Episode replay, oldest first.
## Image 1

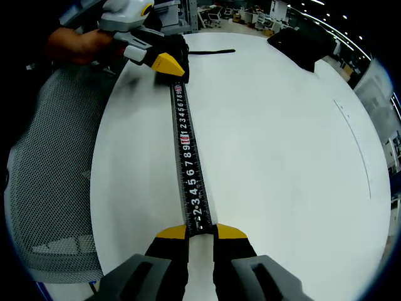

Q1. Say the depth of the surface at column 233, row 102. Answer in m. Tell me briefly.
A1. About 0.183 m.

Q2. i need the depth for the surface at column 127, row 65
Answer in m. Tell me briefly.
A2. Depth: 0.268 m.

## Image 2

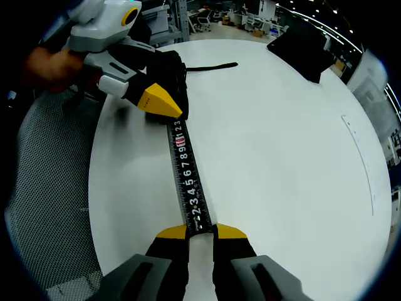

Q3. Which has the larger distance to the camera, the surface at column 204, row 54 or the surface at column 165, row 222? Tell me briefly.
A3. Looks like the surface at column 204, row 54.

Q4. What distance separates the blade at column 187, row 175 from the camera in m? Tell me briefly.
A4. I'd estimate 0.127 m.

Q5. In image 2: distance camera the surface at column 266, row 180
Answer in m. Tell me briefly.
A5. Around 0.145 m.

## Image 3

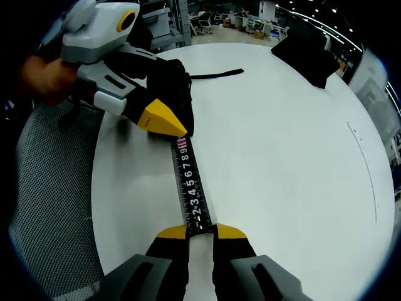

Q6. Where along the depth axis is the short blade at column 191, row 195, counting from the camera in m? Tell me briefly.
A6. About 0.117 m.

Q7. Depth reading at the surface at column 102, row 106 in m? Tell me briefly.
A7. 0.090 m, roughly.

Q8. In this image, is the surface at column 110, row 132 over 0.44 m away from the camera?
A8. no

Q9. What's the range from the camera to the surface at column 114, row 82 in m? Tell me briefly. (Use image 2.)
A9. 0.099 m from the camera.

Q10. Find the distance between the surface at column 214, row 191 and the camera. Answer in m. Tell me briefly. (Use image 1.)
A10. 0.139 m or so.

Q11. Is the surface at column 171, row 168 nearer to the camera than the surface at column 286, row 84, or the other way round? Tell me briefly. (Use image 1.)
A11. The surface at column 171, row 168 is in front.

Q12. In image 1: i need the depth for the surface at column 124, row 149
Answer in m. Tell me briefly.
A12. Depth: 0.161 m.

